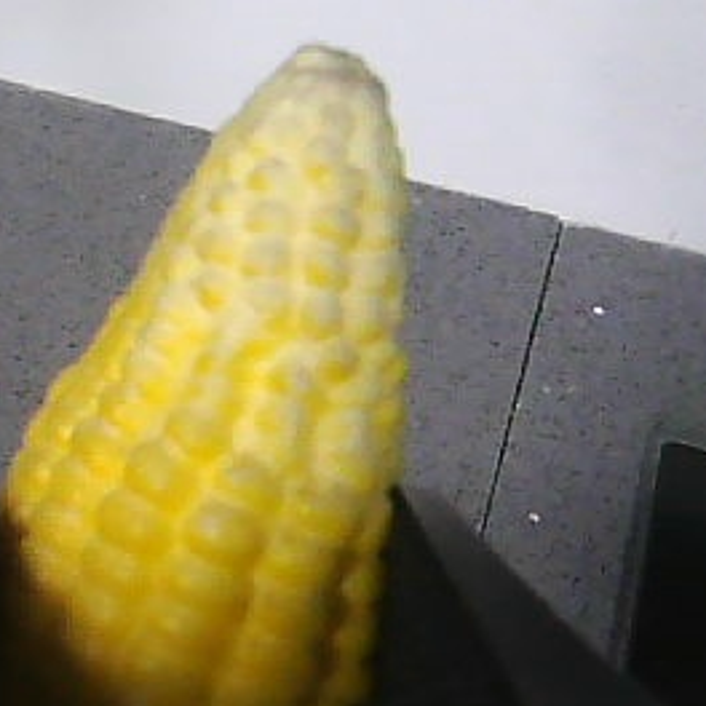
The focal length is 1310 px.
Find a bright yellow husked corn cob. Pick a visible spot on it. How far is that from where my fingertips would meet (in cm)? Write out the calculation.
Where the fingertips would meet: at (194, 584), depth ≈ 12.0 cm
Bright yellow husked corn cob: at (193, 509), depth ≈ 10.5 cm
Forward = object depth − fingertip depth = 10.5 − 12.0 = -1.5 cm
Right of the fingertips ≈ 0.0 cm
Down from the fingertips ≈ -1.0 cm
Straight-line distance = √(forward² + right² + down²) = √((-1.5)² + 0.0² + (-1.0)²) = 1.8 cm
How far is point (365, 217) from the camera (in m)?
0.115
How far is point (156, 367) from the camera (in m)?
0.110
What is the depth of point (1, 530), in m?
0.115
